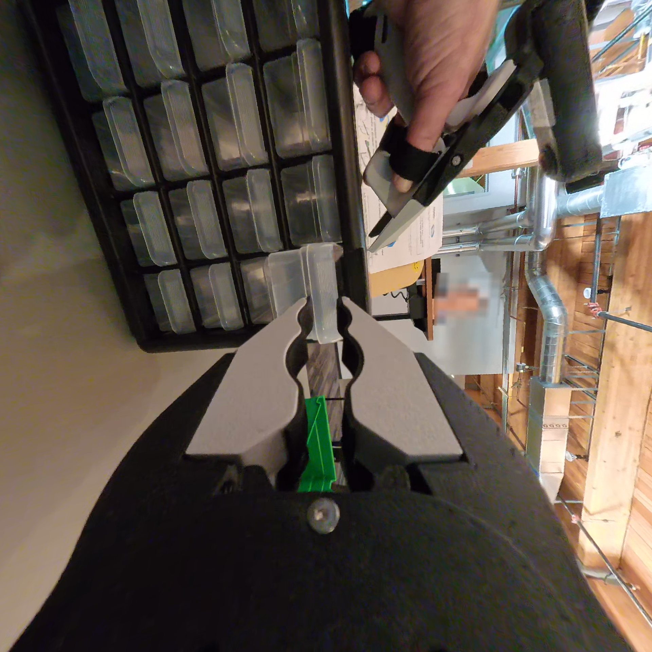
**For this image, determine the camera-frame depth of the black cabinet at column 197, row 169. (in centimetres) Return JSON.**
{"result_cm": 19.5}

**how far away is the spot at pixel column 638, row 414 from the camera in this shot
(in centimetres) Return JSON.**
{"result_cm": 273.4}

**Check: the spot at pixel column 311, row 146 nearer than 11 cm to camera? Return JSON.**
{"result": false}

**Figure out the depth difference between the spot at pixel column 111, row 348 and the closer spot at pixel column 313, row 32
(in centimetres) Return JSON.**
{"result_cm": 6.8}

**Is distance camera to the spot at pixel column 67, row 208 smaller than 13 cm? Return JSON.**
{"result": false}

